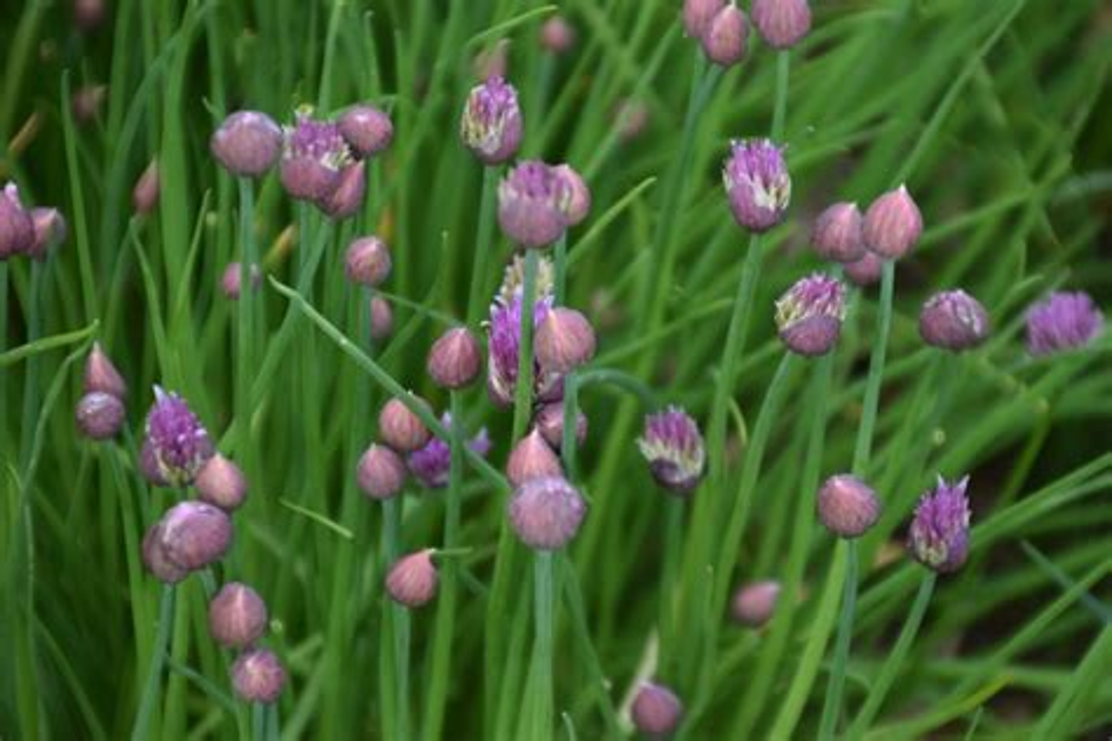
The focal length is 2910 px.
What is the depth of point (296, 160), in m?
0.666
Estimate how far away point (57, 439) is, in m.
0.788
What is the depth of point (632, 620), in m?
0.852
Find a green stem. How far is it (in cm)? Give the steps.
Position in the image: (482, 245)
Edges: (472, 324), (491, 167)
Apparent size = √((491 - 472)² + (324 - 167)²) = 158 px
Physical size ≈ 3.8 cm
Depth = focal length × physical size / apparent size = 2910 × 3.8 / 158 = 70.0 cm
